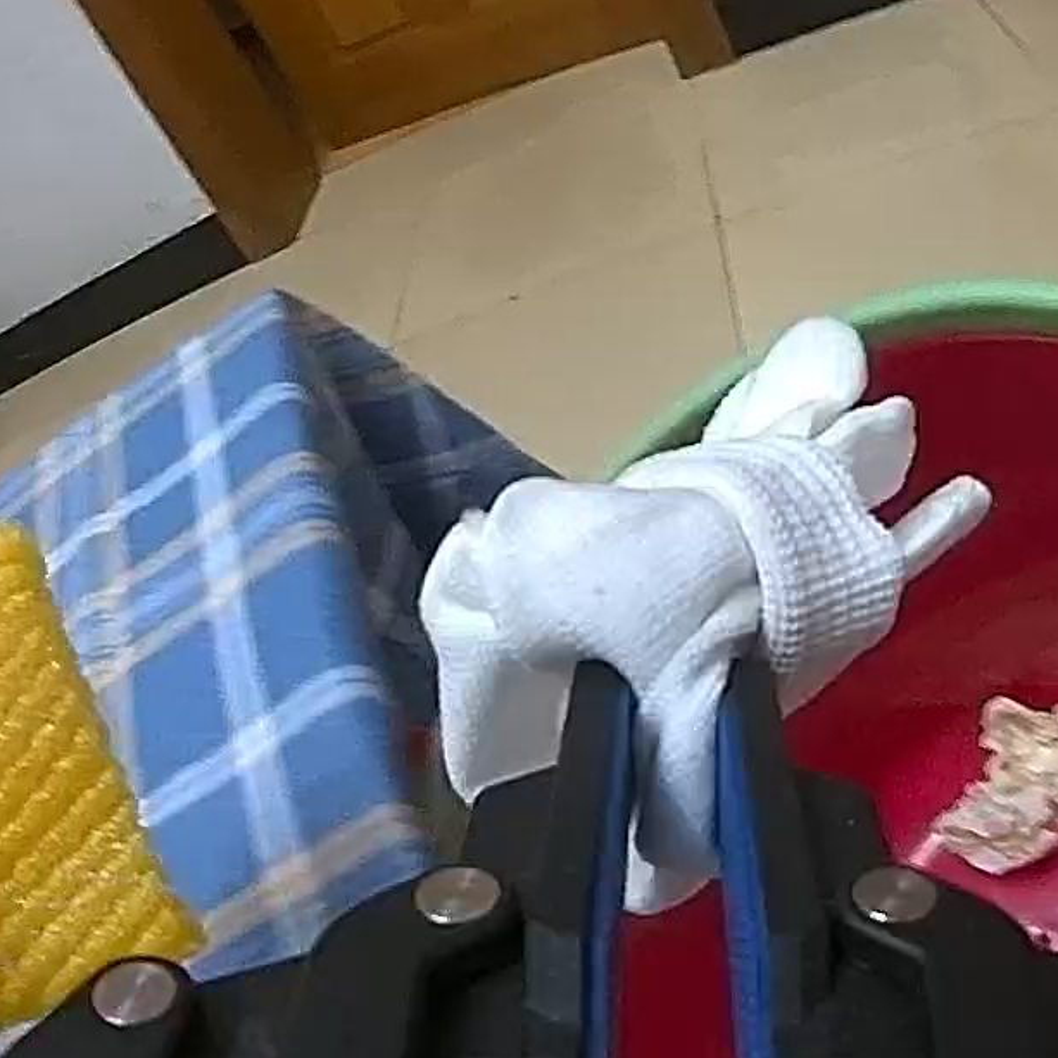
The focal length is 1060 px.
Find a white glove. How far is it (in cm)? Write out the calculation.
Pixel: (730, 537)
Edge pixels: (549, 480), (821, 687)
Apparent size = √((821 − 549)² + (687 − 480)²) = 342 px
Actual size ≈ 4.1 cm
Depth = focal length × actual size ÷ apparent size = 1060 × 4.1 ÷ 342 = 12.7 cm
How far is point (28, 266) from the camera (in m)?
1.900
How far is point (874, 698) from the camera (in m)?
0.407
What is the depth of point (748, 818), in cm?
9.2
